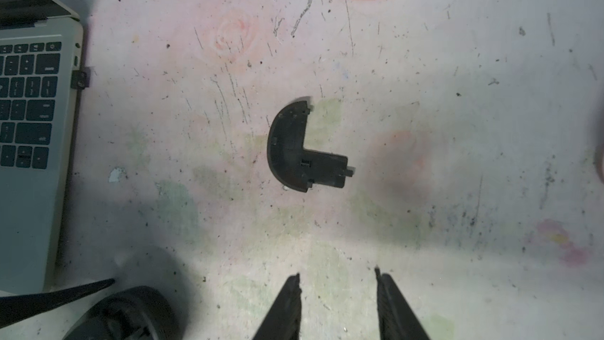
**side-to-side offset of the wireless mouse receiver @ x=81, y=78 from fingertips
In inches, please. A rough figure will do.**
Left 8 in

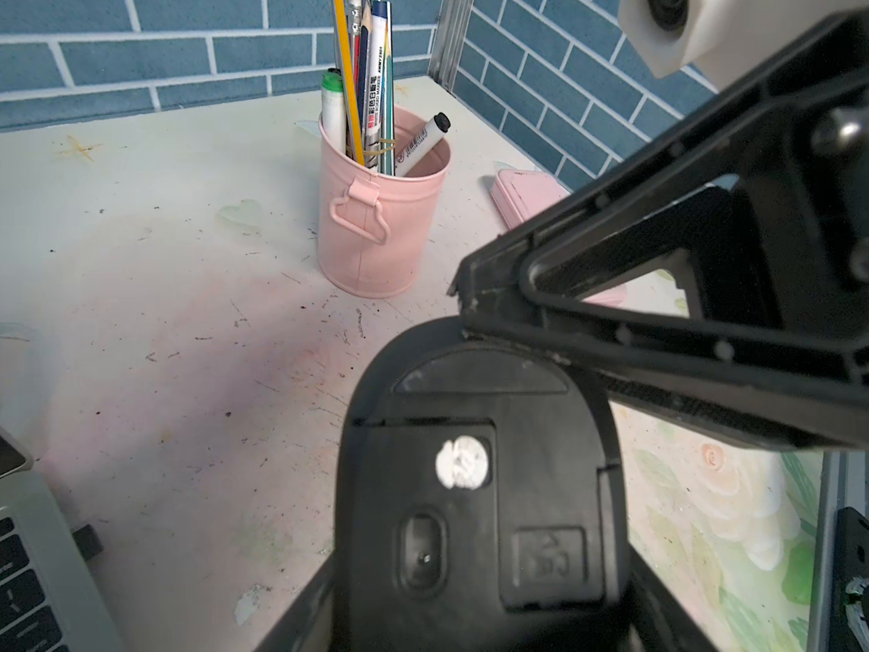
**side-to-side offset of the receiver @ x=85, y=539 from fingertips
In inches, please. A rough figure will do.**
Left 8 in

